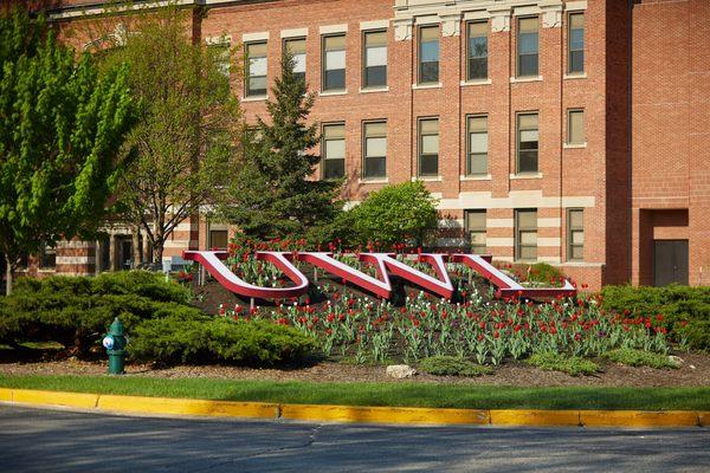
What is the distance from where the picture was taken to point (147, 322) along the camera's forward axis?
20.7 m

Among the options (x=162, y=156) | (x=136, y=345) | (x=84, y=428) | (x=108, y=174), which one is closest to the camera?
(x=84, y=428)

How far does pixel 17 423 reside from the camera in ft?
46.0

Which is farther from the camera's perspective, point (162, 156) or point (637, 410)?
point (162, 156)

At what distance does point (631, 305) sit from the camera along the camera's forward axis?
25938 millimetres

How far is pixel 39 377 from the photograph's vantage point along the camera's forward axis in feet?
60.5

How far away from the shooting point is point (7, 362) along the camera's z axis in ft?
70.3

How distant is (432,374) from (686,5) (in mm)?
26447

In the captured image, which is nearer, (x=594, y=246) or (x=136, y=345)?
(x=136, y=345)

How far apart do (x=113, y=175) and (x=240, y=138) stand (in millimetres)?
12894

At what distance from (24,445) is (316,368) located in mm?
8719

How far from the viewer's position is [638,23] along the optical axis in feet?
139

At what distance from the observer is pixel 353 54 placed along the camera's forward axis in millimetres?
45500

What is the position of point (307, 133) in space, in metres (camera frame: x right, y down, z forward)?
(-1.56, -3.38, 37.38)

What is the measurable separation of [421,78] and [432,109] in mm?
1361

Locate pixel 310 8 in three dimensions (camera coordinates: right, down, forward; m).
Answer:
(-1.80, -9.23, 46.44)

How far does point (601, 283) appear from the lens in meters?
40.7

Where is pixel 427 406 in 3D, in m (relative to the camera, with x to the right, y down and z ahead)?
(1.03, 2.41, 16.25)

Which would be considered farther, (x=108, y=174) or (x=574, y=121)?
(x=574, y=121)

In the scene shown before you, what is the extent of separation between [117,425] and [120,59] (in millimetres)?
25330

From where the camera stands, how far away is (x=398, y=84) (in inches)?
1758

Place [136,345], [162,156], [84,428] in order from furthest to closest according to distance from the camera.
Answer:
[162,156], [136,345], [84,428]

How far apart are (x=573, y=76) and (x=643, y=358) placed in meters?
21.9
